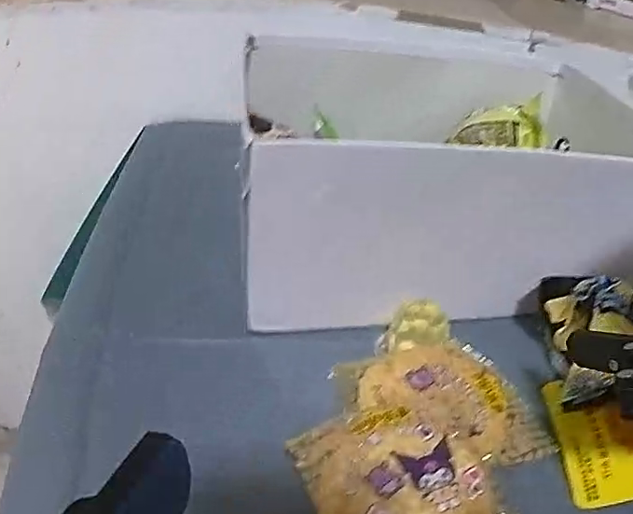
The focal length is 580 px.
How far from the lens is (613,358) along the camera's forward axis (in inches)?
8.57

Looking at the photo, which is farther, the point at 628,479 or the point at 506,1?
the point at 506,1

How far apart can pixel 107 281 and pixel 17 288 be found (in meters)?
0.407

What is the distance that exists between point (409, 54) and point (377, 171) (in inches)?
8.23

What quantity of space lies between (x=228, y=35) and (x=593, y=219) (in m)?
0.366

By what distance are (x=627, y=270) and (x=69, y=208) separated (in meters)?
0.555

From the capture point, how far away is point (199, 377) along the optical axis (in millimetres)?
293

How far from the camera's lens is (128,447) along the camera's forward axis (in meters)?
0.254

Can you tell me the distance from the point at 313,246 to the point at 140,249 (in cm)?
14.7

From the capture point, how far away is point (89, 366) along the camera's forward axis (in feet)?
0.958

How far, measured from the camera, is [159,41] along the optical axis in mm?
503

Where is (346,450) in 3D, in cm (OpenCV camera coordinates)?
(1.1, 8.0, 23.1)

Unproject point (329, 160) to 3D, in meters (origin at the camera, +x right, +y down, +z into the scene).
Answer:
(0.005, -0.044, 0.264)

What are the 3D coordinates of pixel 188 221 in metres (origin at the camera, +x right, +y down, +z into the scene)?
(-0.093, -0.025, 0.409)

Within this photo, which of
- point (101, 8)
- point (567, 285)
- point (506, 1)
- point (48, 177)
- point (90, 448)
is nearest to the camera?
point (90, 448)

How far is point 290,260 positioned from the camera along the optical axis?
11.67 inches

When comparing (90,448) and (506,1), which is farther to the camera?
(506,1)

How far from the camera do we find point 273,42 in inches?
16.47

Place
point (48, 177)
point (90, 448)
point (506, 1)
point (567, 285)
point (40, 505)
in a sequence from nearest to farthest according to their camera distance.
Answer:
point (40, 505) < point (90, 448) < point (567, 285) < point (48, 177) < point (506, 1)

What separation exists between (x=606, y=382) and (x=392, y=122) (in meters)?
0.284

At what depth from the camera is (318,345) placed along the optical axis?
31.8 centimetres

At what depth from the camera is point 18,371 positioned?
75.4 cm

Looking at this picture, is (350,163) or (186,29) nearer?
(350,163)
